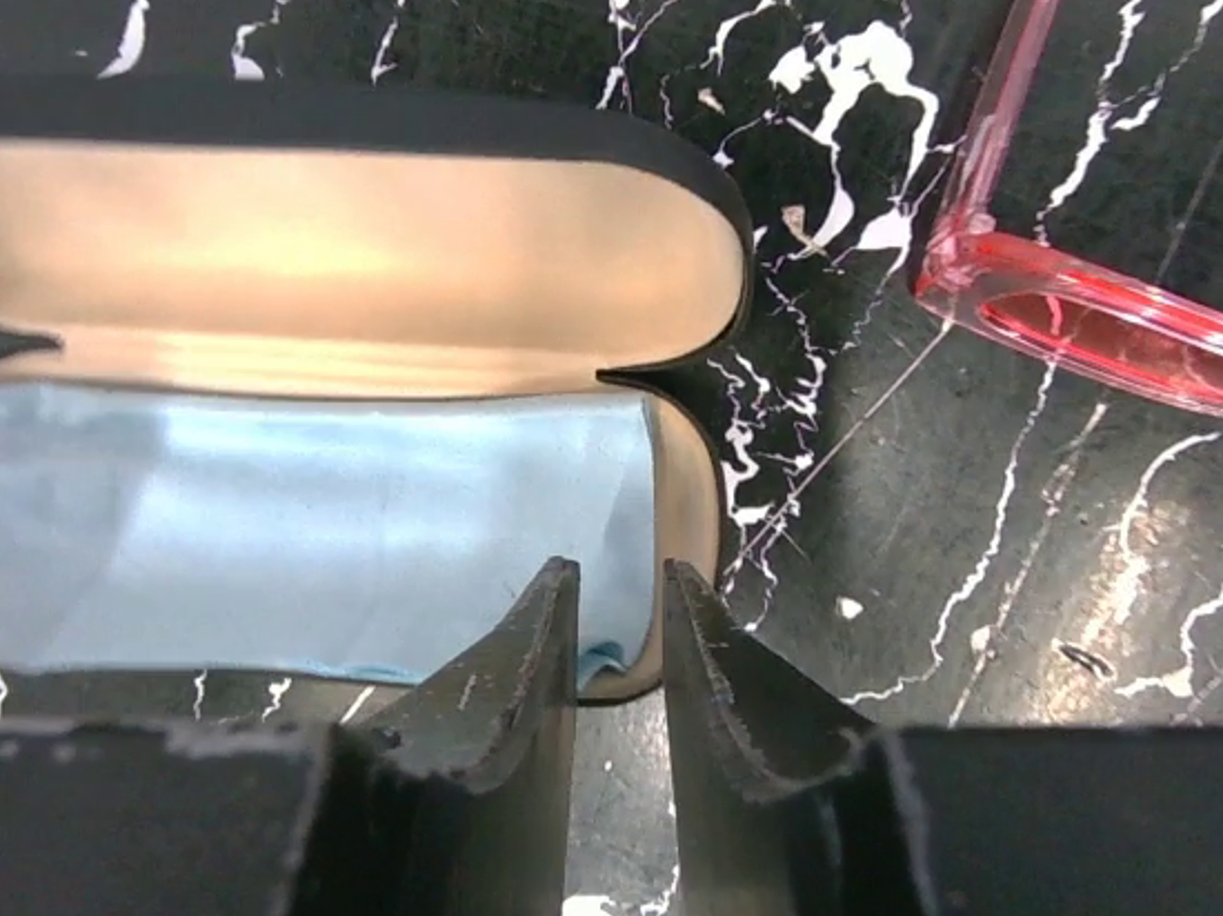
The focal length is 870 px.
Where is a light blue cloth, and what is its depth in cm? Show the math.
Location: (141, 530)
Opposite edges: (299, 673), (304, 404)
Apparent size = √((304 - 299)² + (673 - 404)²) = 269 px
True size ≈ 5.3 cm
Depth = focal length · true size / apparent size = 870 · 5.3 / 269 = 17.1 cm
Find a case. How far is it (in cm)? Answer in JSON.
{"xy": [254, 241], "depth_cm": 14.5}
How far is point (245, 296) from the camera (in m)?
0.159
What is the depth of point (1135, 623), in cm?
17.2
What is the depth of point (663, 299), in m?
0.148
